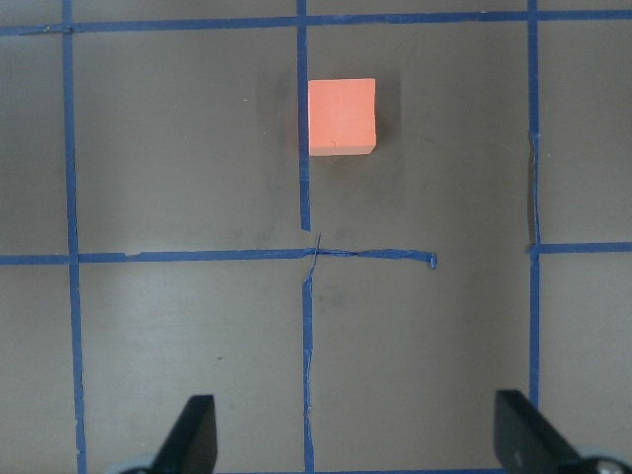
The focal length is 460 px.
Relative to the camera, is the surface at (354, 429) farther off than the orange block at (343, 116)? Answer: Yep
